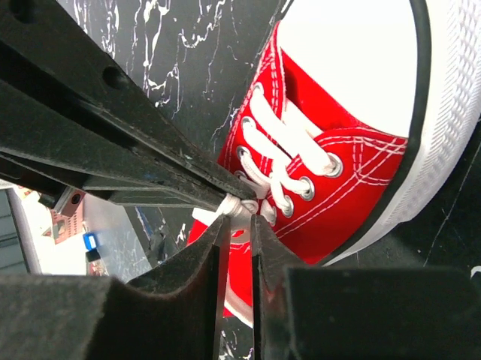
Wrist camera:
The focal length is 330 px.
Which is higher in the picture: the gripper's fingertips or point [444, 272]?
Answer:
the gripper's fingertips
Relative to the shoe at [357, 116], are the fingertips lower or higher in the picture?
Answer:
lower
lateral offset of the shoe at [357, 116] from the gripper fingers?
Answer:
right: 41 mm
